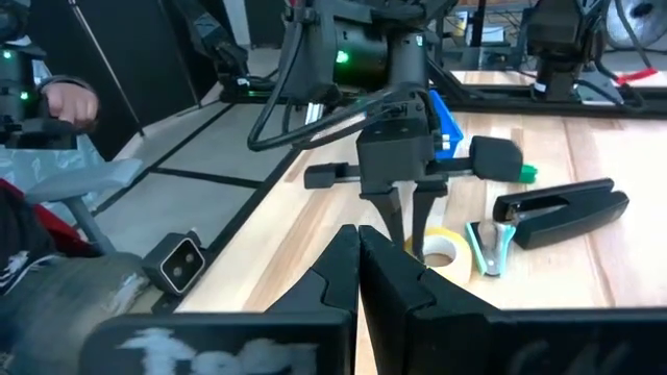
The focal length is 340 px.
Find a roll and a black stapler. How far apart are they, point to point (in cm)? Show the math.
Roll: at (445, 244), depth ~ 32.4 cm
Black stapler: at (554, 214), depth ~ 32.5 cm
Difference in the image plane ~ 11.0 cm
Depth difference = 32.5 - 32.4 = 0.1 cm
Distance = sqrt(difference in the image plane**2 + depth difference**2) = sqrt(11.0**2 + 0.1**2) = 11.0 cm
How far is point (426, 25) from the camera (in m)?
0.272
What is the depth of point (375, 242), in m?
0.091
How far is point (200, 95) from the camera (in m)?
3.071
